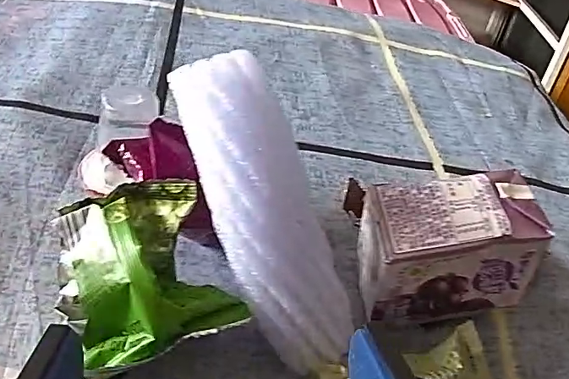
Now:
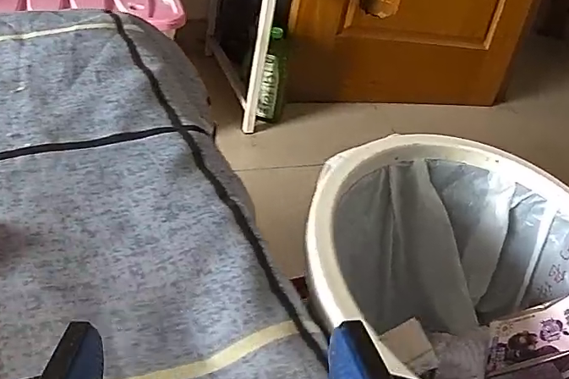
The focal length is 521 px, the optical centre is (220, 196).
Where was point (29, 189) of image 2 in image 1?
hidden
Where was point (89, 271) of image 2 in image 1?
out of view
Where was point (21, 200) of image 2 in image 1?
hidden
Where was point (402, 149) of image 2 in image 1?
out of view
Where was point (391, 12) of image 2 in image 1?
out of view
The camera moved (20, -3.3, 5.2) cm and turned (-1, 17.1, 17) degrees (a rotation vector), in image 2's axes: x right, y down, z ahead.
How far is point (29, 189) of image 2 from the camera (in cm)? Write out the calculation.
Match in image 1: hidden, so can't triangulate
Depth by eye ≈ 26.2 cm
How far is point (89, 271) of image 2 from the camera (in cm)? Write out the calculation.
Match in image 1: out of view, so can't triangulate
Depth by eye ≈ 22.8 cm
